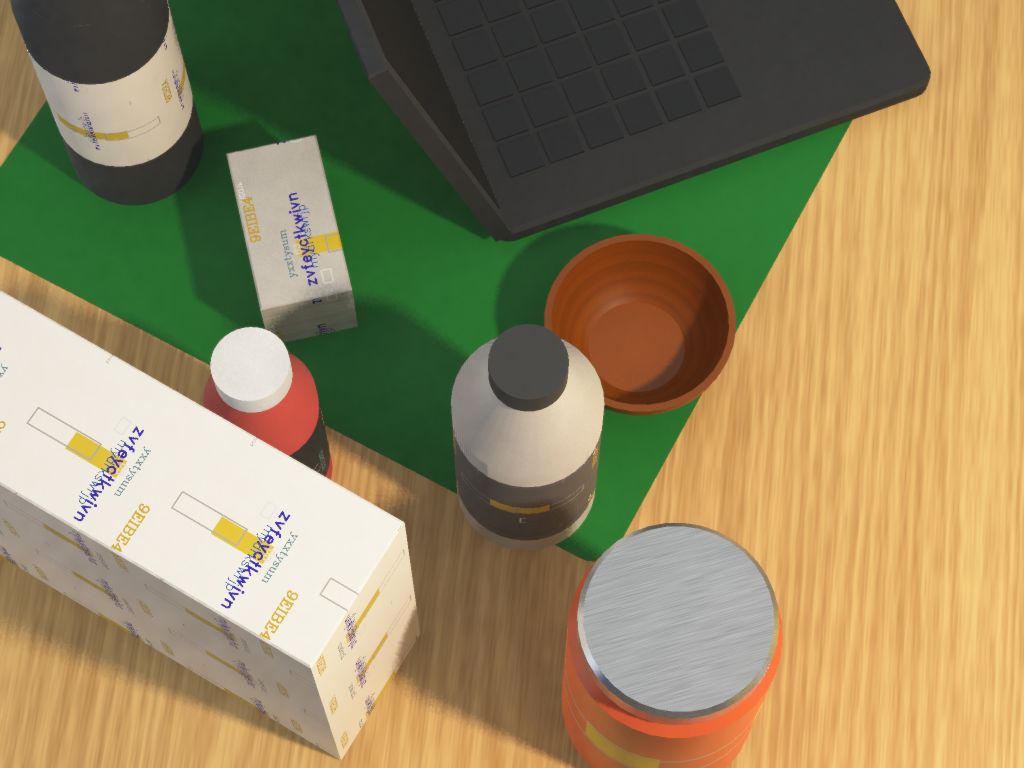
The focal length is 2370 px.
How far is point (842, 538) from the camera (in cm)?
100.4
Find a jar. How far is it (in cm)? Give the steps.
Position in the image: (669, 650)
Endpoints: (566, 645), (781, 645)
Size in the image = 781 − 566 = 215 px
Actual size ≈ 7.9 cm
Distance = focal length × actual size / size in the image = 2370 × 7.9 / 215 = 87.1 cm
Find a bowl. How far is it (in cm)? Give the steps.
Position in the image: (645, 320)
Endpoints: (592, 246), (700, 393)
Size in the image = √((700 − 592)² + (393 − 246)²) = 182 px
Actual size ≈ 8.1 cm
Distance = focal length × actual size / size in the image = 2370 × 8.1 / 182 = 105.5 cm
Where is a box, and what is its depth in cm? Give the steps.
Position in the image: (292, 239)
Endpoints: (272, 144), (313, 335)
Size in the image = √((313 − 272)² + (335 − 144)²) = 195 px
Actual size ≈ 8.4 cm
Distance = focal length × actual size / size in the image = 2370 × 8.4 / 195 = 102.1 cm
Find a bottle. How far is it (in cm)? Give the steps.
Position in the image: (526, 438)
Endpoints: (453, 437), (600, 437)
Size in the image = 600 − 453 = 147 px
Actual size ≈ 5.7 cm
Distance = focal length × actual size / size in the image = 2370 × 5.7 / 147 = 91.9 cm
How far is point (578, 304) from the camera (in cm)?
102.7
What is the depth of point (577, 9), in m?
1.08
